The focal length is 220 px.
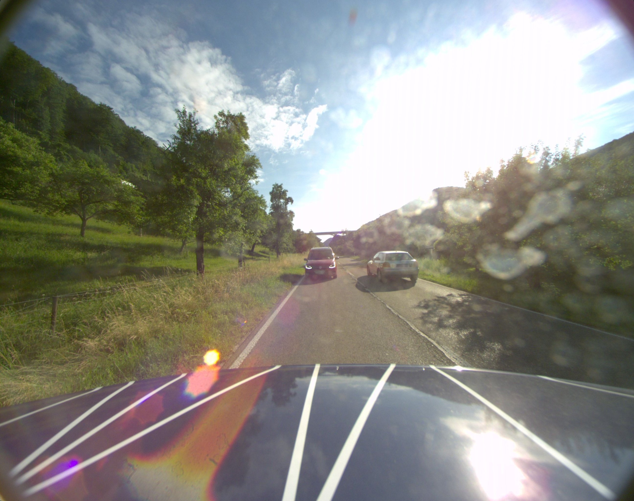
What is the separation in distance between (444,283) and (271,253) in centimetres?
3195

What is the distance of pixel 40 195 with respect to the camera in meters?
12.0

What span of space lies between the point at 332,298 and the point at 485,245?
6878 millimetres

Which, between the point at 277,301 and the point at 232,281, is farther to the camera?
the point at 232,281

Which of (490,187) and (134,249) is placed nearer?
(490,187)

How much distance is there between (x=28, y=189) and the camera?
437 inches

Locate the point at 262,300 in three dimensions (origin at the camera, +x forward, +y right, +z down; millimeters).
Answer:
(7538, -1873, 1604)

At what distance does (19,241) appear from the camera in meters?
11.2

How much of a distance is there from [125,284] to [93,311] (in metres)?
4.81

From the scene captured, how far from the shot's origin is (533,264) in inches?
348

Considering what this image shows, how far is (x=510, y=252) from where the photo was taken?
8.30 meters

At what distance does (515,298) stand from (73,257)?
57.1 feet

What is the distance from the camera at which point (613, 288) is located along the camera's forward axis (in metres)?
14.1

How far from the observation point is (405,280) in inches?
313

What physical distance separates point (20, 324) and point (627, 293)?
82.6ft

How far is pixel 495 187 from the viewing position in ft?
28.5

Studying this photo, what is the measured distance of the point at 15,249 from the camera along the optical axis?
28.6ft

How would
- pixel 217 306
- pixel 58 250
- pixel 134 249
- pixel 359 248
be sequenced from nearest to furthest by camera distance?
pixel 217 306 → pixel 58 250 → pixel 134 249 → pixel 359 248

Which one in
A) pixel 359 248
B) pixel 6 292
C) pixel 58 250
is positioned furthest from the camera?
pixel 359 248

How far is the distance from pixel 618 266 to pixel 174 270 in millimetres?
21037

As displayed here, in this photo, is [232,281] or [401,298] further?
[232,281]

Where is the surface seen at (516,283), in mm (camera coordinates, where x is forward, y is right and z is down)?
(12617, 11248, 1733)

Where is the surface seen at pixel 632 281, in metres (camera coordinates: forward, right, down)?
(10.33, 14.60, 1.32)
